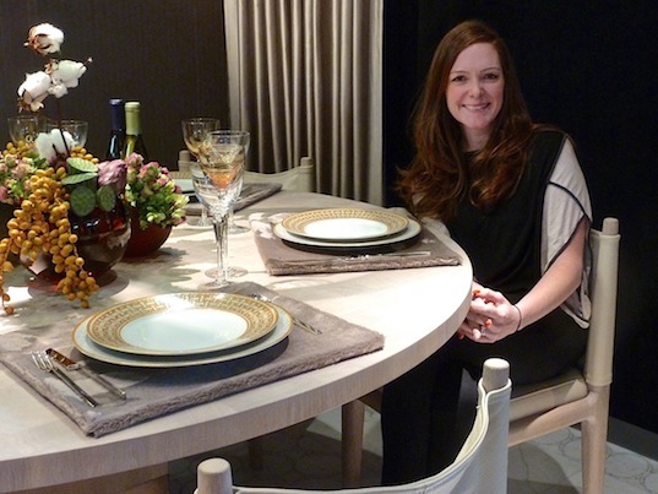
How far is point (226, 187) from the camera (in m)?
1.517
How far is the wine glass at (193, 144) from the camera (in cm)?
201.9
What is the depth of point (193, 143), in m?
1.977
